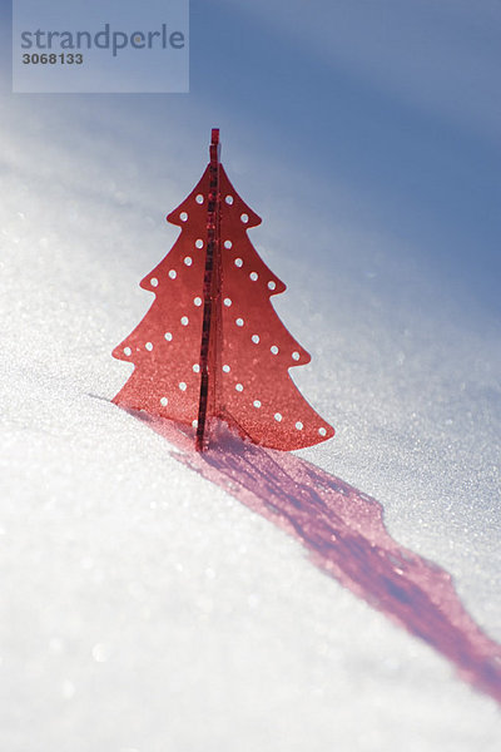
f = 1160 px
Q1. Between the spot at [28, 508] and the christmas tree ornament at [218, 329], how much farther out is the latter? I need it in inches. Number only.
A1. 2.8

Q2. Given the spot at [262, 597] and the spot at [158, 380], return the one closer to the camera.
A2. spot at [262, 597]

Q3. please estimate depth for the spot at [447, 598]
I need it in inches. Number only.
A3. 12.2

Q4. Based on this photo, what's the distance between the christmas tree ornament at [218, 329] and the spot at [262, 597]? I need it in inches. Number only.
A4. 4.3

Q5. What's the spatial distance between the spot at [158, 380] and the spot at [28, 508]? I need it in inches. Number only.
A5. 3.6

